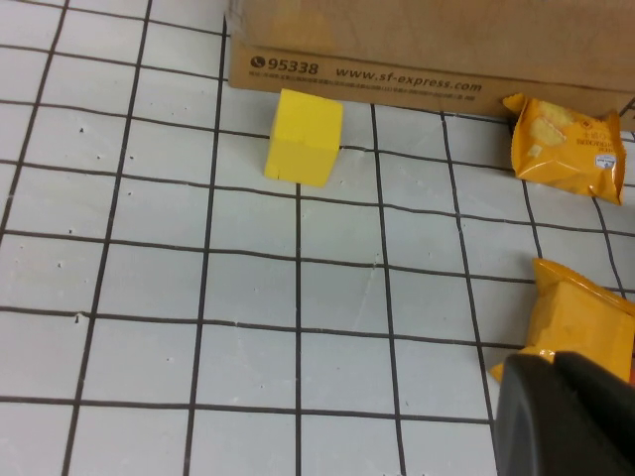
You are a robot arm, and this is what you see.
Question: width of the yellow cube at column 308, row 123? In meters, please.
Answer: 0.036 m

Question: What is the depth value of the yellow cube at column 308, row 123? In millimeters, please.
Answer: 325 mm

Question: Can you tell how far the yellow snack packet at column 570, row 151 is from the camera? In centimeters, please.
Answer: 36.8 cm

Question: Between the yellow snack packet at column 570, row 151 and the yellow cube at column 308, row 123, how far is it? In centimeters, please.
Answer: 16.5 cm

